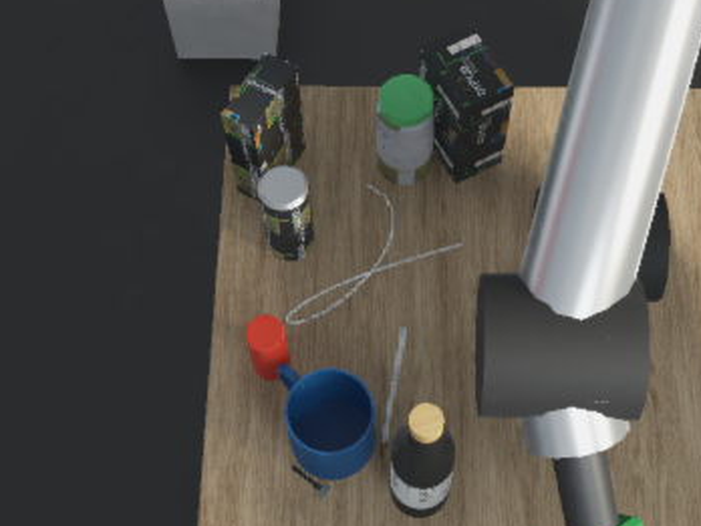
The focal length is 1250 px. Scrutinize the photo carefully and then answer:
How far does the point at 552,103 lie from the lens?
4.832 ft

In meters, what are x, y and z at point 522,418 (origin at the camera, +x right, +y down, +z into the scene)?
(0.126, 0.114, 0.920)

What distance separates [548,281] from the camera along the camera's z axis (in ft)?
2.891

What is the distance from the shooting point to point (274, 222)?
1307 millimetres

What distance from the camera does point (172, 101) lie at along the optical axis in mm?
2585

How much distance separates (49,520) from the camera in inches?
87.76

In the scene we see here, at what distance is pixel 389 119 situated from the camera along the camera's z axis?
1310 mm

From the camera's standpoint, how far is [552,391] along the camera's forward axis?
0.881 meters

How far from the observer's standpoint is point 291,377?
4.114 feet

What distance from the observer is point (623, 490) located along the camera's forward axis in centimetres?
128.0
